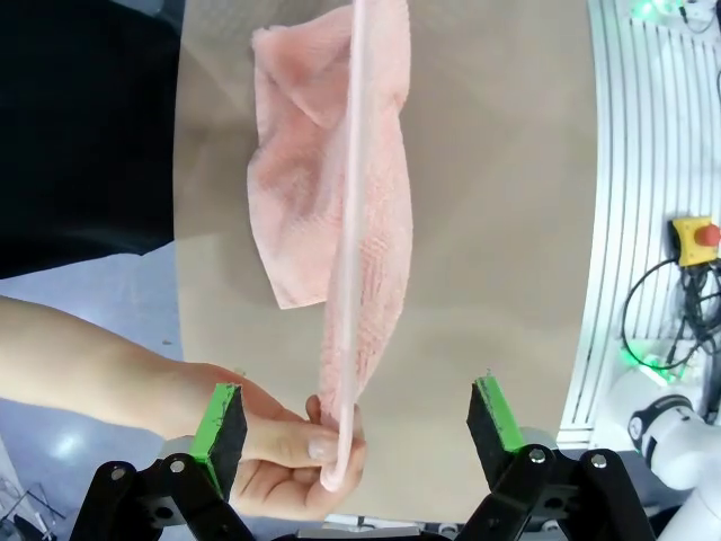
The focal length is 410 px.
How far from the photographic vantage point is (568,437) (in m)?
0.690

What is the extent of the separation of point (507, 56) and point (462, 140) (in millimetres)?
133

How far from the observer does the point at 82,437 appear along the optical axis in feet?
6.358

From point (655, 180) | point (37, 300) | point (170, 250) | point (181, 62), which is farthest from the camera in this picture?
point (37, 300)

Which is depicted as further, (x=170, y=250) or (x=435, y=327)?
(x=170, y=250)

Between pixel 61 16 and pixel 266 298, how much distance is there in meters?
0.468

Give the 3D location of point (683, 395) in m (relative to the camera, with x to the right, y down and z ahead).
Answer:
(0.560, 0.203, 0.525)

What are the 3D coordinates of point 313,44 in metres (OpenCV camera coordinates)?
(-0.058, -0.295, 0.459)

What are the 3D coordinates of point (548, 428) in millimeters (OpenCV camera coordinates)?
(286, 229, 544)

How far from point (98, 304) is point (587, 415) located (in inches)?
78.67

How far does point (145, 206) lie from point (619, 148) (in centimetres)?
76.2

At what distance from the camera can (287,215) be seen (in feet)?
1.694

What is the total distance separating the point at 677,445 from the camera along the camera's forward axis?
1.405 feet

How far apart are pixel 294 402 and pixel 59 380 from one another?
0.366 metres

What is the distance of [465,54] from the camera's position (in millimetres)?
463

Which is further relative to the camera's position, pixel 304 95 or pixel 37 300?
pixel 37 300

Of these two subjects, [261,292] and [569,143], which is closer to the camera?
[569,143]

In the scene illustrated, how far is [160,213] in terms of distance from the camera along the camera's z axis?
1.869 ft

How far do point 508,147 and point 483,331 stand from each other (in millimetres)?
246

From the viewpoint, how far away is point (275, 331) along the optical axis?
1.902 ft

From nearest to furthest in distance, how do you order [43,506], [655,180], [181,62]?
[181,62], [655,180], [43,506]

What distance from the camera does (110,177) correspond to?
1.475 ft

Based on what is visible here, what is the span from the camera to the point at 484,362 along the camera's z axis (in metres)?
0.540
